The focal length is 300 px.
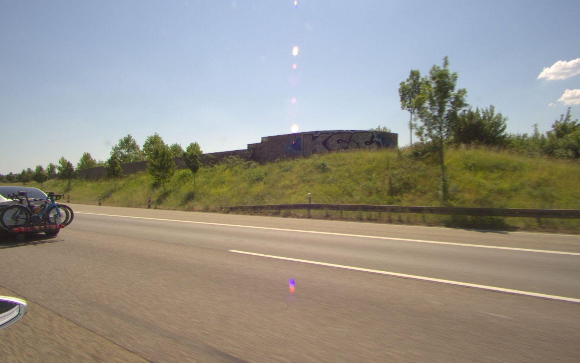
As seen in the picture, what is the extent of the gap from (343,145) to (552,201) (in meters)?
15.7

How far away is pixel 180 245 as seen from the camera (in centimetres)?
804

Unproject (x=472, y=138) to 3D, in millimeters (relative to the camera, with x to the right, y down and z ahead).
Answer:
(14352, -3673, 23394)

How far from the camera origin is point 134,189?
126ft

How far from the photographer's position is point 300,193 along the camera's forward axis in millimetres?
20325

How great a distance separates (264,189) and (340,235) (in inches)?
557

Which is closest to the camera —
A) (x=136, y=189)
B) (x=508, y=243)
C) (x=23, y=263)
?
(x=23, y=263)

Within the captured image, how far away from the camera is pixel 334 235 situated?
9957 mm

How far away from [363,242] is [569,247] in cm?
538

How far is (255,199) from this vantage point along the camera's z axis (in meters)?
22.7

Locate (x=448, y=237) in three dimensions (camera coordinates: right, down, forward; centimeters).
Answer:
(504, 156, 947)

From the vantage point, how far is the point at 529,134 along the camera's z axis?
956 inches

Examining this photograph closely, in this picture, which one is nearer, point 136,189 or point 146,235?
point 146,235

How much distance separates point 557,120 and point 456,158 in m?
11.1

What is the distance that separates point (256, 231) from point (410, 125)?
10.4 metres

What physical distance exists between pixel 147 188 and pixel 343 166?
24.7 m

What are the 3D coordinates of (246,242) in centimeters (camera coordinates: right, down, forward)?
(-127, 154, 866)

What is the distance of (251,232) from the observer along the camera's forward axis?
1066 centimetres

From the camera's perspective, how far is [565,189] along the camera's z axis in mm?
13789

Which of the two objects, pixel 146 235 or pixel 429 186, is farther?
pixel 429 186

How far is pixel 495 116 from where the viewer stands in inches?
919

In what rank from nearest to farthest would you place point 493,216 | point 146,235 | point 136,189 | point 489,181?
point 146,235 → point 493,216 → point 489,181 → point 136,189

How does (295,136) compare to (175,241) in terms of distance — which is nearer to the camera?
(175,241)
